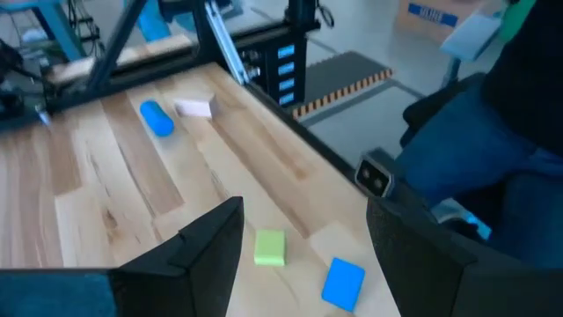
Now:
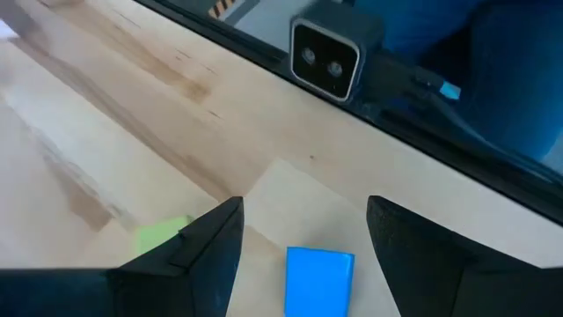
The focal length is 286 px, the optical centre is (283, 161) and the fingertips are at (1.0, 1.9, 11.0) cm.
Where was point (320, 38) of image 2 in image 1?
[373, 168]
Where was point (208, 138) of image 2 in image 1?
[301, 200]
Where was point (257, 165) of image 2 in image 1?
[323, 221]
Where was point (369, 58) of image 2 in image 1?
[396, 183]
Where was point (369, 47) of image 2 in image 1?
[396, 177]
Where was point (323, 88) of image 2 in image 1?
[369, 191]
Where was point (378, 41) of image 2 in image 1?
[403, 176]
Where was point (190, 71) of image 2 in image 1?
[298, 162]
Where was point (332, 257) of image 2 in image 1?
[353, 268]
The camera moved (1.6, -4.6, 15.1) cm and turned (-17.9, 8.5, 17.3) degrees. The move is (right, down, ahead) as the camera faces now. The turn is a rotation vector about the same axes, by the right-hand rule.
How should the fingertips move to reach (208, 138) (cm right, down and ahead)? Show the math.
In image 1: (301, 200)
Lens distortion: small
Without the rotation = (301, 200) rotated by (17.9, -8.5, -17.3) degrees = (256, 110)
Parallax in x = 256 - 208 = 48 px
Pixels from centre = 256 - 283 = -27 px
Depth = (focal length * move right - pixels from centre * move ahead) / parallax = (286 * 1.6 - (-27) * 15.1) / 48 = (457.6 - (-407.7)) / 48 = 865.3 / 48 = 18.0 cm
Right of the camera = (x - centre x) * depth / focal length = (208 - 283) * 18.0 / 286 = -4.7 cm
Down from the camera = (y - centre y) * depth / focal length = (138 - 161) * 18.0 / 286 = -1.4 cm
From the fingertips = (right, down, depth) - fingertips = (-4.7, -1.4, 18.0) - (1.0, 1.9, 11.0) = (-5.7, -3.3, 7.0) cm
Between the fingers? no
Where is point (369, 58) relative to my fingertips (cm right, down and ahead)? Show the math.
In image 1: (396, 183)
Lens distortion: small
Without the rotation = (396, 183) rotated by (17.9, -8.5, -17.3) degrees = (341, 66)
Parallax in x = 341 - 369 = -28 px
Pixels from centre = 341 - 283 = 58 px
Depth = (focal length * move right - pixels from centre * move ahead) / parallax = (286 * 1.6 - 58 * 15.1) / (-28) = (457.6 - 875.8) / (-28) = -418.2 / (-28) = 14.9 cm
Right of the camera = (x - centre x) * depth / focal length = (369 - 283) * 14.9 / 286 = 4.5 cm
Down from the camera = (y - centre y) * depth / focal length = (58 - 161) * 14.9 / 286 = -5.4 cm
From the fingertips = (right, down, depth) - fingertips = (4.5, -5.4, 14.9) - (1.0, 1.9, 11.0) = (3.5, -7.3, 3.9) cm
Between the fingers? no
